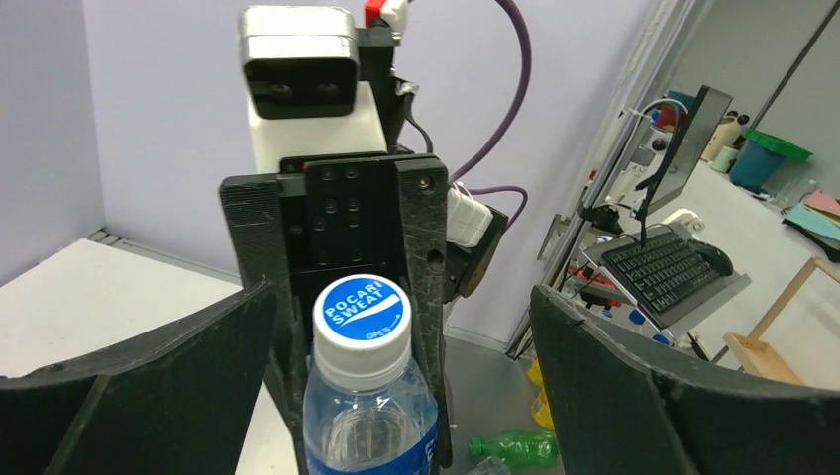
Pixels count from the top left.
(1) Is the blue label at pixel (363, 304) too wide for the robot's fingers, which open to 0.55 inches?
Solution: yep
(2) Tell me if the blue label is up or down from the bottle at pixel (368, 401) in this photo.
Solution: up
